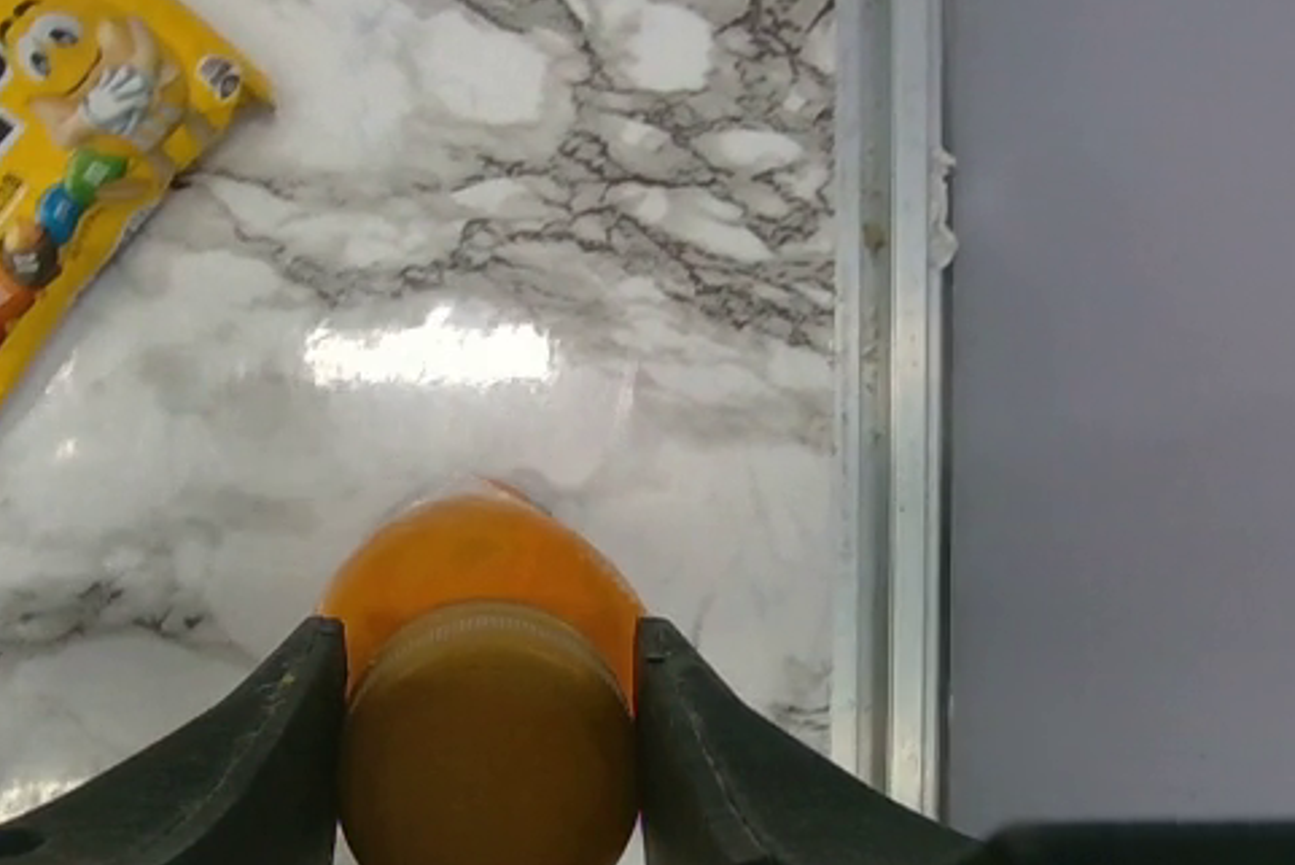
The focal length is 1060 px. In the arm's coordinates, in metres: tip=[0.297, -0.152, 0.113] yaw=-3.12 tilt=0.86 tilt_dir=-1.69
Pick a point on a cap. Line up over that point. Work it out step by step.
Cap: at (485, 763)
Going straight down, the gripper lands at: (494, 646)
Error right in the image ~ -0.004 m
Error up in the image ~ -0.009 m
Image right, in the arm's axes = (cos(yaw), sin(yaw)) = (cos(-3.12), sin(-3.12)) = (-1.000, -0.022)
Image up, in the arm's axes = (-sin(yaw), cos(yaw)) = (0.022, -1.000)
Move = error right * image right + error up * image up = -0.004 * (-1.000, -0.022) + (-0.009) * (0.022, -1.000) = (0.004, 0.009) m
New position = tip + move = (0.297, -0.152) + (0.004, 0.009) = (0.301, -0.143) m
Distance to move = sqrt(0.004**2 + 0.009**2) = 0.010 m
Lined up before the move (within 0.02 m)? 0.010 < 0.02, so yes
